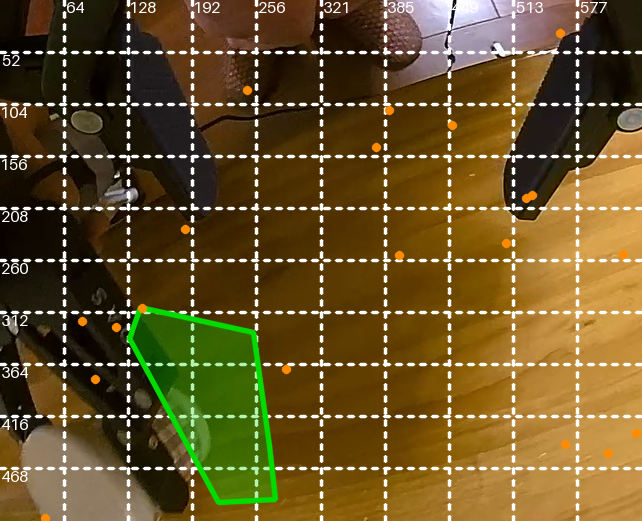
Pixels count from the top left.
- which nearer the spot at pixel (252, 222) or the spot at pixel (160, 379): The spot at pixel (160, 379).
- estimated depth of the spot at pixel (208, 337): 0.232 m.
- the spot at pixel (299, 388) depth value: 0.229 m.
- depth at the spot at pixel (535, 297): 0.193 m.
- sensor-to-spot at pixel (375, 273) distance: 0.206 m.
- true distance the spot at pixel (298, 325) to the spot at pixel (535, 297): 0.114 m.
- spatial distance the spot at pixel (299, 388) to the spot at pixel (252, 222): 0.089 m.
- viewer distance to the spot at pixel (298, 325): 0.220 m.
